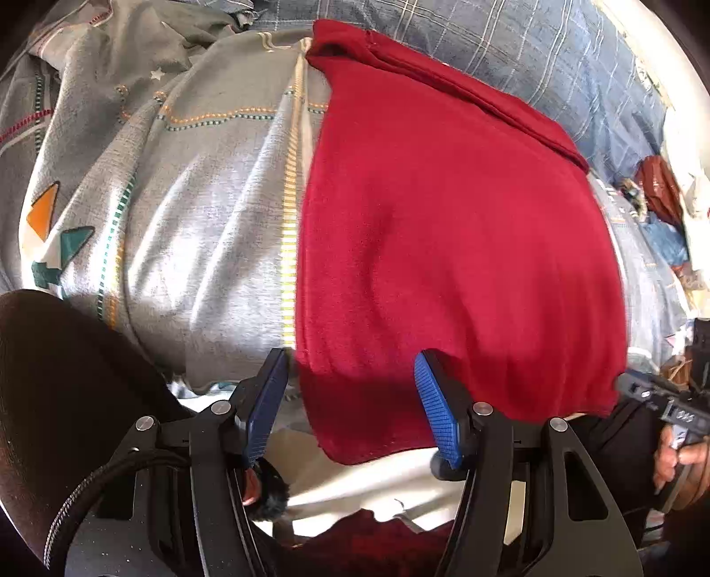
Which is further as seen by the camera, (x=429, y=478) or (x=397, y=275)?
(x=429, y=478)

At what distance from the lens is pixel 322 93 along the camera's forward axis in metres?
0.167

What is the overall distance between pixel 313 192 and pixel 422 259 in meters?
0.062

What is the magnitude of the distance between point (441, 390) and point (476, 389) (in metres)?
0.045

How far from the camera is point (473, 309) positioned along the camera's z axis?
0.418 feet

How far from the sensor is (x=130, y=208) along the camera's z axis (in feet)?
0.324

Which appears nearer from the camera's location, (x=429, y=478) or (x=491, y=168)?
(x=491, y=168)

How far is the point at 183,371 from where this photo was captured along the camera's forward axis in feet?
0.373

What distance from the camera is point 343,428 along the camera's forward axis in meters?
0.111

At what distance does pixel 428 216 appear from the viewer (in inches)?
5.38

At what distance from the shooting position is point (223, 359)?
0.110m

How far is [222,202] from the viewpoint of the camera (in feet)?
0.381

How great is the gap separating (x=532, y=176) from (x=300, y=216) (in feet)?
0.619

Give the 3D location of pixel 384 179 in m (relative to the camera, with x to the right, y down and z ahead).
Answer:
(0.018, -0.058, 0.135)

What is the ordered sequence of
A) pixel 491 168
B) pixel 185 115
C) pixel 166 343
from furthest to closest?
1. pixel 491 168
2. pixel 185 115
3. pixel 166 343

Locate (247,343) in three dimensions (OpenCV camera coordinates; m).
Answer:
(-0.045, 0.023, 0.111)

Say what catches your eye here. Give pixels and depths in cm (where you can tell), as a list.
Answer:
- grey patterned quilt [186,213]: 11.0 cm
- blue plaid blanket [532,53]
- red garment [452,248]: 13.4 cm

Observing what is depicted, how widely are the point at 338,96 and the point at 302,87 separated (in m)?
0.029
